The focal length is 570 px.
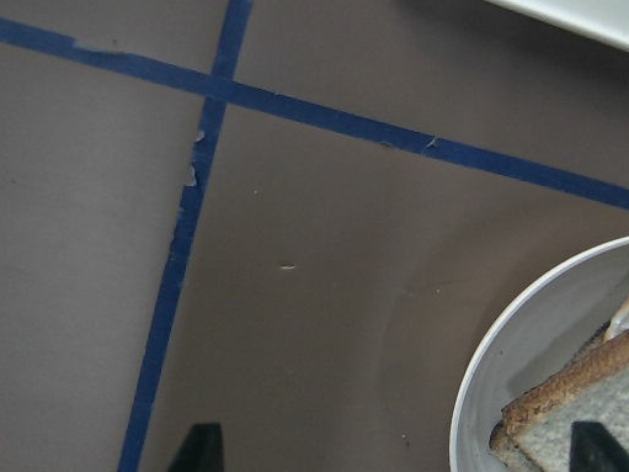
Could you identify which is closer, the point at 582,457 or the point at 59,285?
the point at 582,457

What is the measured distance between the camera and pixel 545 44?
0.241m

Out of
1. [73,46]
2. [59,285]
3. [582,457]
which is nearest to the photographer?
[582,457]

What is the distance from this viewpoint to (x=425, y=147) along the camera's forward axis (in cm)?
25.1

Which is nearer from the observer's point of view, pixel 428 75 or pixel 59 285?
pixel 428 75

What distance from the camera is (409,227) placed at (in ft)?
0.851

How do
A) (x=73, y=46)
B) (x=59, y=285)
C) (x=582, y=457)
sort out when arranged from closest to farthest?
(x=582, y=457)
(x=73, y=46)
(x=59, y=285)

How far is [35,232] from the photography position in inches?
10.20

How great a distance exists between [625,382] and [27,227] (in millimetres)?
275

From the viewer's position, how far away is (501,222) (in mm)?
259

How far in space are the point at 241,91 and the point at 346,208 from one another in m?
0.068

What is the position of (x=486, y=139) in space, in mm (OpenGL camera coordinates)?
(77, 43, -250)

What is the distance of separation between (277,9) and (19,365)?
0.200 meters

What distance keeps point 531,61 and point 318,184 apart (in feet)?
0.353

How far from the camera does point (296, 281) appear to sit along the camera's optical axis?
0.870 feet

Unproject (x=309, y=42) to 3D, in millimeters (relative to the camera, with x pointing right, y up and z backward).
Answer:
(-2, 82, -240)

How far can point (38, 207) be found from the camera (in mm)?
256

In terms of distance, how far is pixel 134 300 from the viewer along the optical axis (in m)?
0.267

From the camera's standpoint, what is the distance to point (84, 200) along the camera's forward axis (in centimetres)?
25.6

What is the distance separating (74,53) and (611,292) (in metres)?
0.263

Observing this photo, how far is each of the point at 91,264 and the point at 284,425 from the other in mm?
119

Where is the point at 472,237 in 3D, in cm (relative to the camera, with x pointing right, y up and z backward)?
(7.3, -0.1, -26.1)
